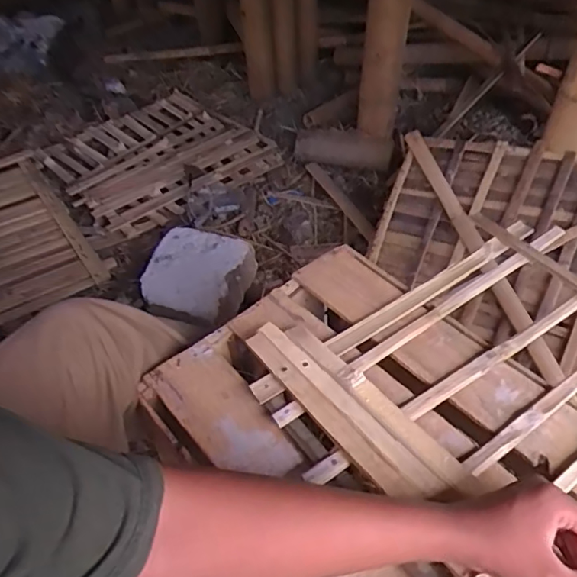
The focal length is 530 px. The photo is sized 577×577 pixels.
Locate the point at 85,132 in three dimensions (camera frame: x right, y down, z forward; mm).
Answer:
(-554, -426, 1450)

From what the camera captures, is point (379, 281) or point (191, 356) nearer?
point (191, 356)

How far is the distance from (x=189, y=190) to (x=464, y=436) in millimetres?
909

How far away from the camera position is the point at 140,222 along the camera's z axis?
1.239m

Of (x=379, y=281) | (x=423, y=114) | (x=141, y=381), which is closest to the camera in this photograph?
(x=141, y=381)

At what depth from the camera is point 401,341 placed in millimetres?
657

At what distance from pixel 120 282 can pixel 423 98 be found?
1.084m

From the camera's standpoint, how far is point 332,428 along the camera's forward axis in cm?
55.7

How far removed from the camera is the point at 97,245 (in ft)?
3.848

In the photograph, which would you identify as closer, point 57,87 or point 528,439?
point 528,439

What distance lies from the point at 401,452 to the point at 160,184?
0.982 meters

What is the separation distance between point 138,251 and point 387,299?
0.692 metres

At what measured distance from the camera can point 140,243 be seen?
3.987ft

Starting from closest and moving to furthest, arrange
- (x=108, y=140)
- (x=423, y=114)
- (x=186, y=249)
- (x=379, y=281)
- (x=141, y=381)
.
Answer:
(x=141, y=381) → (x=379, y=281) → (x=186, y=249) → (x=108, y=140) → (x=423, y=114)

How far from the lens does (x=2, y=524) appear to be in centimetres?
28.3

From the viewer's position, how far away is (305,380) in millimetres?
603

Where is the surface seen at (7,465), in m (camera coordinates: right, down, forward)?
(-0.157, 0.099, 0.296)

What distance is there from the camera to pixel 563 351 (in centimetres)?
88.6

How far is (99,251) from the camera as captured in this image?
1.157 meters

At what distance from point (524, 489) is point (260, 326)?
0.349 m

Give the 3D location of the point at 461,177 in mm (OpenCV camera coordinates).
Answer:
(344, -221, 1058)

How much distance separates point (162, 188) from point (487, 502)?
105.8 centimetres
